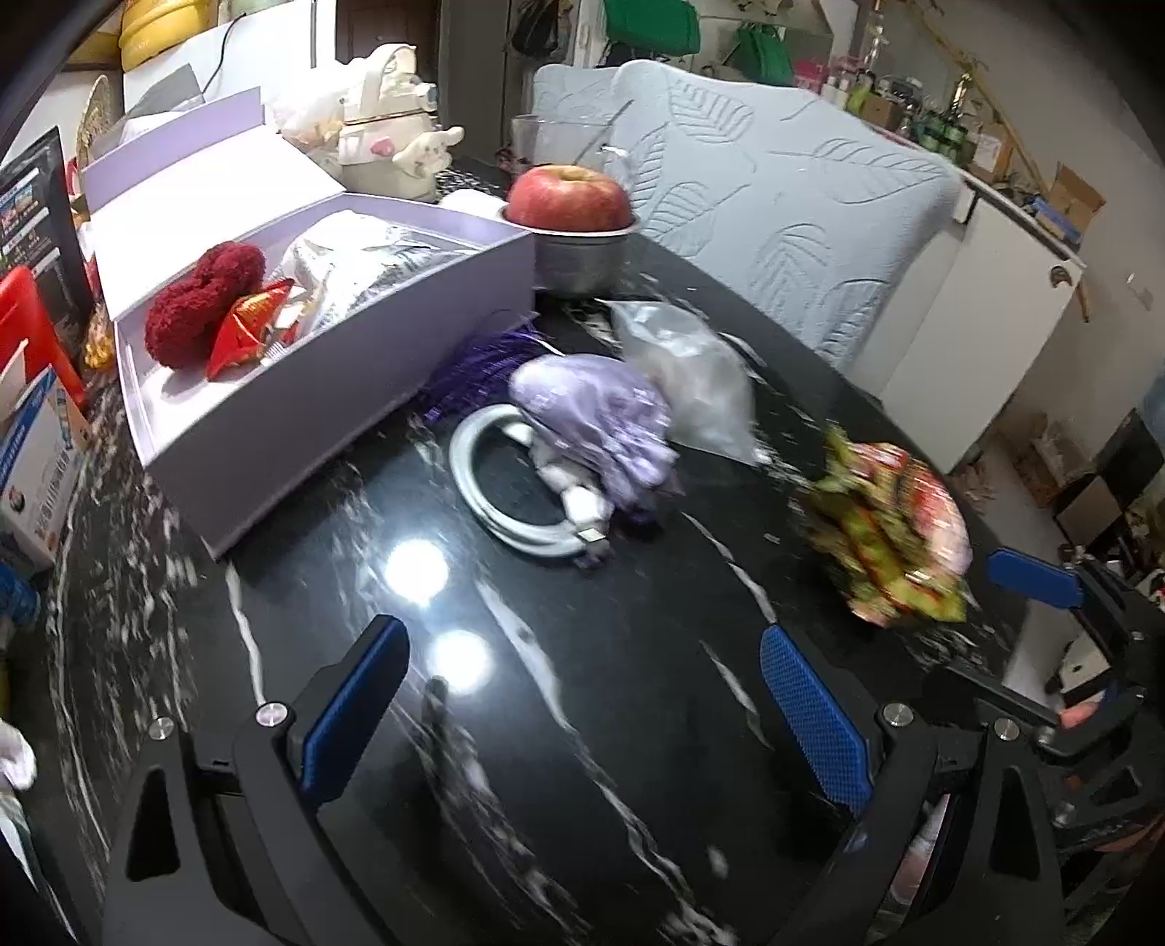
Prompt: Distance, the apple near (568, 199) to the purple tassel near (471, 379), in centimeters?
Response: Approx. 11.9 cm

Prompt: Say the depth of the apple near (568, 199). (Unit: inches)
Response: Approx. 8.4 in

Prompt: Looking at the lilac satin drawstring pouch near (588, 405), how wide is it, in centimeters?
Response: Approx. 4.3 cm

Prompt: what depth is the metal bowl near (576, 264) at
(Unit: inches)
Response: Approx. 9.5 in

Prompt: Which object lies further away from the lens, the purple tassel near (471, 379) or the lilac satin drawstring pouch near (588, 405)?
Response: The purple tassel

